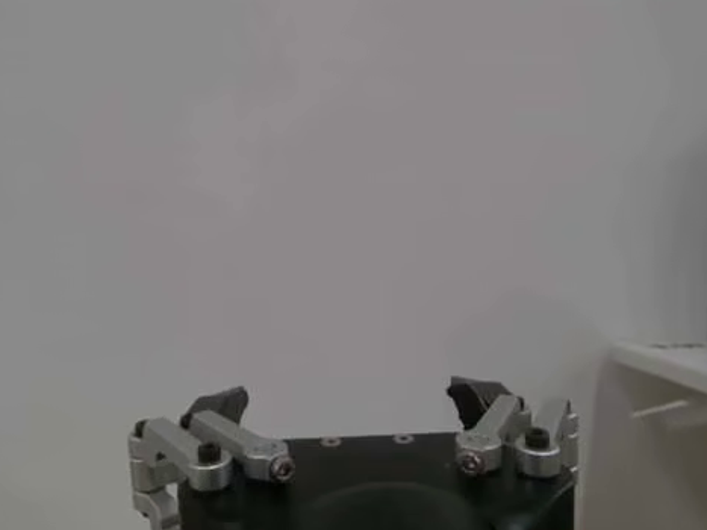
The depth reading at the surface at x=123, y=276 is 46 cm.
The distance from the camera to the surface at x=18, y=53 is 45 cm.
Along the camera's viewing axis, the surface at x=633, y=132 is 50 cm out.
